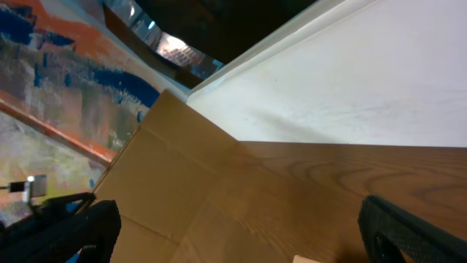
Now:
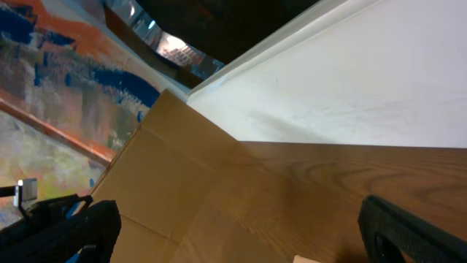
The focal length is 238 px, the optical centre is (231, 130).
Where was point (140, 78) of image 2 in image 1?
[140, 78]
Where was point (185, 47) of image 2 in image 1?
[185, 48]
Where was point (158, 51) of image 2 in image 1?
[158, 51]
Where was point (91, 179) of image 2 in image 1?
[91, 179]
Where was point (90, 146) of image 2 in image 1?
[90, 146]
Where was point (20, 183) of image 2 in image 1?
moved
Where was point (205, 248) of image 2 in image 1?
[205, 248]
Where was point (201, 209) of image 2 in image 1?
[201, 209]
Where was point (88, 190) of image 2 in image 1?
[88, 190]
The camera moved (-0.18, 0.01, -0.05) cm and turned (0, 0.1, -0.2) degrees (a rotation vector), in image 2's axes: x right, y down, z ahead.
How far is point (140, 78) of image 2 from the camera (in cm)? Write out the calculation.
In image 1: (140, 78)
Lens distortion: small
Without the rotation = (140, 78) rotated by (0, -0.1, 0.2) degrees = (140, 78)
Shift in x = 140 - 140 = 0 px, too small to triangulate
Estimated depth ≈ 112.8 cm
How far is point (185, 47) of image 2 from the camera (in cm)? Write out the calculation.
In image 1: (185, 48)
Lens distortion: small
Without the rotation = (185, 48) rotated by (0, -0.1, 0.2) degrees = (185, 48)
Shift in y = 48 - 47 = 1 px, too small to triangulate
Estimated depth ≈ 84.6 cm
